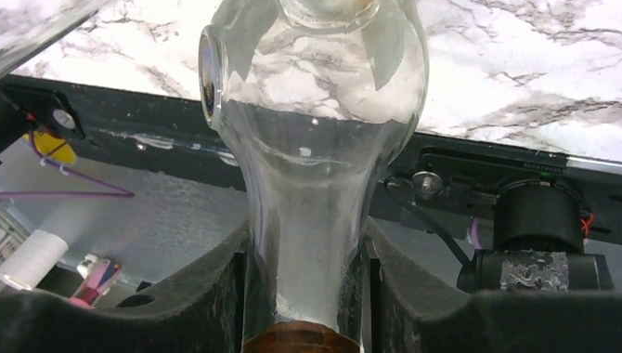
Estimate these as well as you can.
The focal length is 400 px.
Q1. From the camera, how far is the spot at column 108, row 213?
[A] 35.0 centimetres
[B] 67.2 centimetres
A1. [B]

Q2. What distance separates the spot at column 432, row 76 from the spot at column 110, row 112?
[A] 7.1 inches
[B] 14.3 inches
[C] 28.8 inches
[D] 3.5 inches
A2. [B]

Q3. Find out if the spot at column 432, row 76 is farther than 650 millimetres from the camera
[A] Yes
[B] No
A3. [B]

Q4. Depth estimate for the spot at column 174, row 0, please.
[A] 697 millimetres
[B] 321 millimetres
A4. [B]

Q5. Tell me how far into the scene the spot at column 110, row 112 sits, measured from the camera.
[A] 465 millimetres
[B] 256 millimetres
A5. [A]

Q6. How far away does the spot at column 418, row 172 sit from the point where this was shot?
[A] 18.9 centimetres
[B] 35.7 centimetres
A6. [B]

